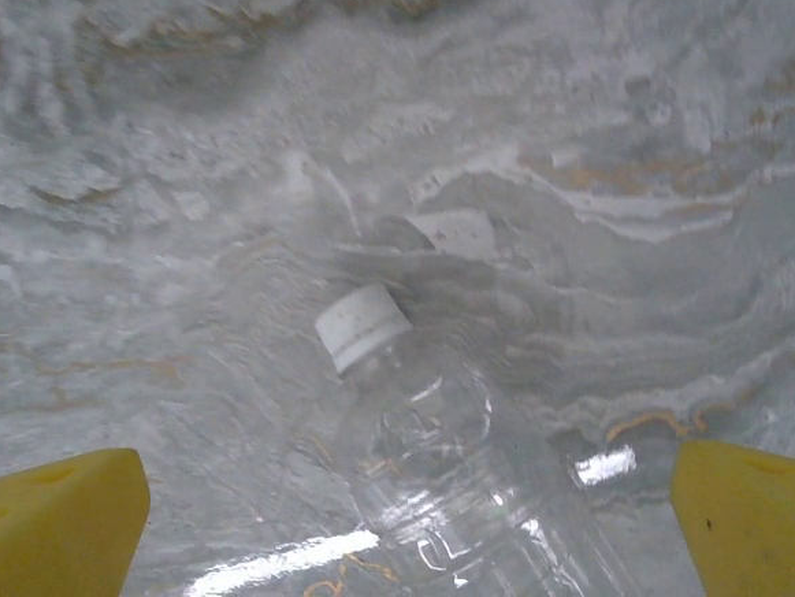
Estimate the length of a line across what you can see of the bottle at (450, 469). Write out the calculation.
Physical span: about 7.8 cm
Edges: (366, 522), (527, 422)
Span in pixels = sqrt((527 - 366)^2 + (522 - 422)^2) = 190 px
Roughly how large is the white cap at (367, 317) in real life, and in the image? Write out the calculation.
Physical span: about 2.9 cm
Edges: (325, 346), (393, 301)
Span in pixels = sqrt((393 - 325)^2 + (346 - 301)^2) = 82 px
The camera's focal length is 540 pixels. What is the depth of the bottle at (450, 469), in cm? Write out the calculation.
Depth = focal length * physical span / span in pixels = 540 * 7.8 / 190 = 22.2 cm
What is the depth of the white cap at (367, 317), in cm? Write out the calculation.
Depth = focal length * physical span / span in pixels = 540 * 2.9 / 82 = 19.1 cm
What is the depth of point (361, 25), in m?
0.21
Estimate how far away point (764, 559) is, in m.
0.07
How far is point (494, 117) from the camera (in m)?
0.21
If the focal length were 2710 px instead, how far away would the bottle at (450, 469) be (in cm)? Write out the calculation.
Depth = focal length * physical span / span in pixels = 2710 * 7.8 / 190 = 111.3 cm
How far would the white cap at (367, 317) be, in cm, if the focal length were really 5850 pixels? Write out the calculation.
Depth = focal length * physical span / span in pixels = 5850 * 2.9 / 82 = 206.9 cm
